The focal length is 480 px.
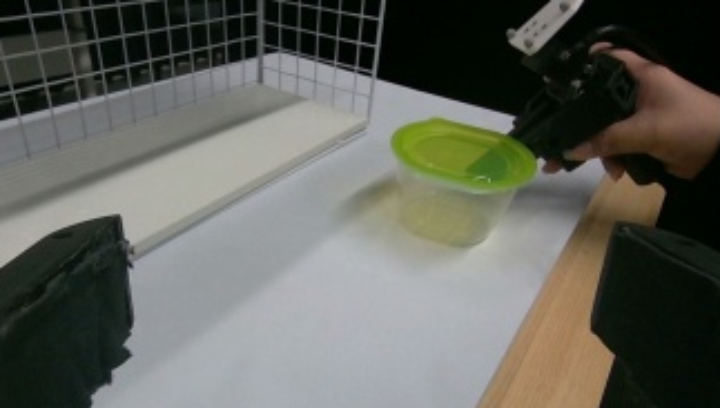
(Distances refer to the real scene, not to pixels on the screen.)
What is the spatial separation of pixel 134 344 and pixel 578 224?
0.355m

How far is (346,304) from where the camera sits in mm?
295

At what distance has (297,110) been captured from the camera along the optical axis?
523 mm

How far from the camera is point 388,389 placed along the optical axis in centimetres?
24.5

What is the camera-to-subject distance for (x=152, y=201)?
1.114ft

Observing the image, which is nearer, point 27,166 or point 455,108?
point 27,166

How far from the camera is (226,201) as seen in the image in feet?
1.192

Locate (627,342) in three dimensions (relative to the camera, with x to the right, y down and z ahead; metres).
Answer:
(0.046, 0.024, 0.086)

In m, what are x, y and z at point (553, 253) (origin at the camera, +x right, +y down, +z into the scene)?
(0.144, 0.037, 0.374)

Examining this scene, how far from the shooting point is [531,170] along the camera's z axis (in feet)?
1.116

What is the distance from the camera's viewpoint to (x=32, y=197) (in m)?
0.322

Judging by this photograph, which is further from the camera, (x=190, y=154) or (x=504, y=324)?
(x=190, y=154)

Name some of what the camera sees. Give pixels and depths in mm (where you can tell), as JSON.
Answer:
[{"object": "white wire rack", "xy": [67, 63]}, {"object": "yellow-green lid", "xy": [460, 177], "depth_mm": 331}]

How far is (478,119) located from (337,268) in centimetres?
34.8

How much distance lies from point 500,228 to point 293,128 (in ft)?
0.717

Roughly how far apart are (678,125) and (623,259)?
1.079 feet

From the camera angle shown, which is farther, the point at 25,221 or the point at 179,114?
the point at 179,114

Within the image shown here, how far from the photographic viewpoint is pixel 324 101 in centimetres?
58.8
